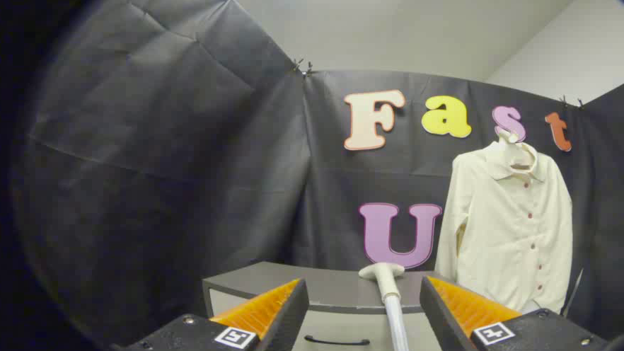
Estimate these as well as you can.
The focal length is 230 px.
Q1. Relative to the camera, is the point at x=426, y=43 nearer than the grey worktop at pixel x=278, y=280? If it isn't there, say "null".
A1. no

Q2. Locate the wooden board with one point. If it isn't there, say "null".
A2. null

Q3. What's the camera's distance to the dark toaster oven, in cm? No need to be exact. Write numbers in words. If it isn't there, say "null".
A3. null

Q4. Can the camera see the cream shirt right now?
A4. yes

